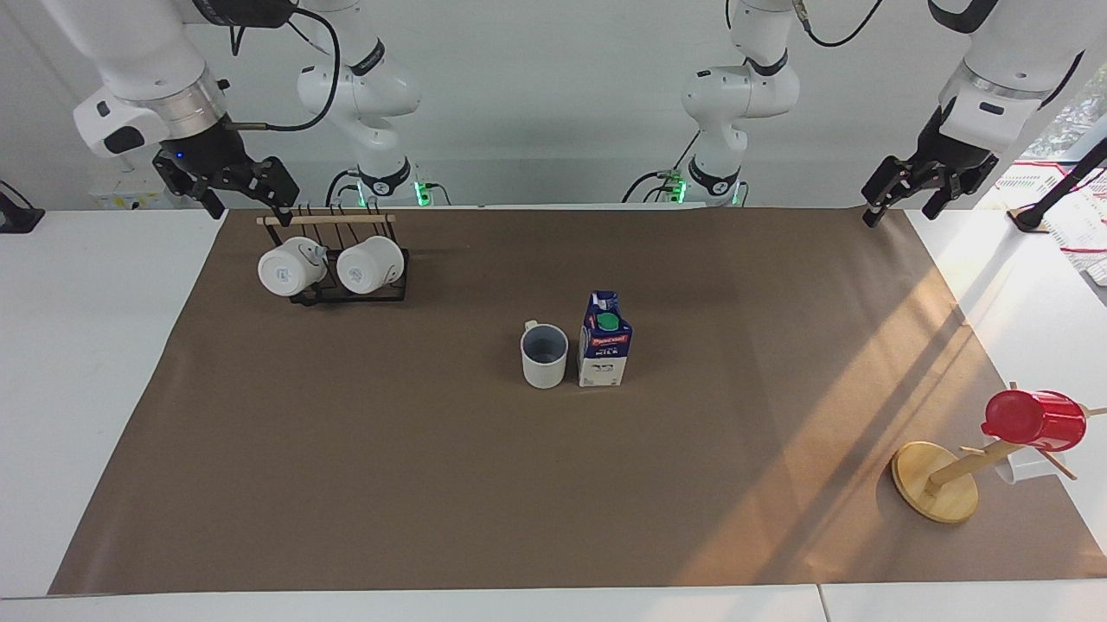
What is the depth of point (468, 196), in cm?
202.6
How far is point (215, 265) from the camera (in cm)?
113.1
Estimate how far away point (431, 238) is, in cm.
119.0
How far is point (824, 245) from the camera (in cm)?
119.1
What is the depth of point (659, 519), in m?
0.84
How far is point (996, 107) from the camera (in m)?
0.53
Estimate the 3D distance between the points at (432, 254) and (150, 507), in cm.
65.8
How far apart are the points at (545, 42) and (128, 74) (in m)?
1.28
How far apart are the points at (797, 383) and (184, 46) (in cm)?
101.3
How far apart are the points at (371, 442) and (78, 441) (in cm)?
49.1
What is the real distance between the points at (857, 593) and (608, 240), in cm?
78.2
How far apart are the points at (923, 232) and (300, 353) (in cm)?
138.2
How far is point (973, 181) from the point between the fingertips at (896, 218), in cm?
9.1
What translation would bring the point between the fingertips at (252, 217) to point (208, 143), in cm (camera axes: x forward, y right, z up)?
-14.4, 3.5, 5.1
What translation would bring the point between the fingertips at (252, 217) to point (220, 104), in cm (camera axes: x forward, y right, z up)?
-15.1, 5.2, 9.0
